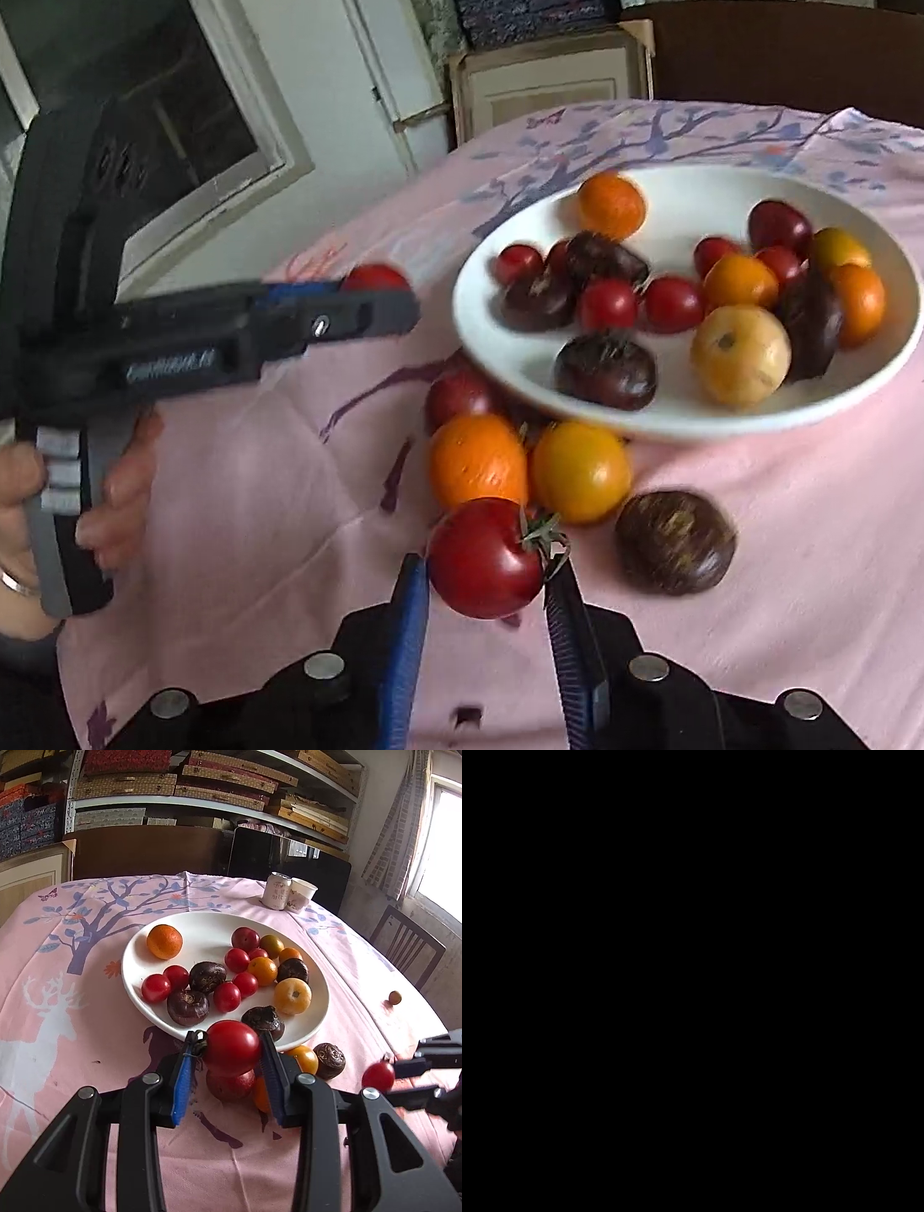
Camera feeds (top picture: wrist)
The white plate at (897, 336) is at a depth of 0.165m.
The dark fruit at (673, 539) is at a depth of 0.151m.
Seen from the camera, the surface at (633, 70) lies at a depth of 1.071m.
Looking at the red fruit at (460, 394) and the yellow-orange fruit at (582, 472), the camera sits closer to the yellow-orange fruit.
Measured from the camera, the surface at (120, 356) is 0.124m away.
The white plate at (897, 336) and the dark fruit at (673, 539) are 0.141m apart.
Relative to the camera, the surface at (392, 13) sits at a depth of 1.303m.
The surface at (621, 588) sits 0.165m from the camera.
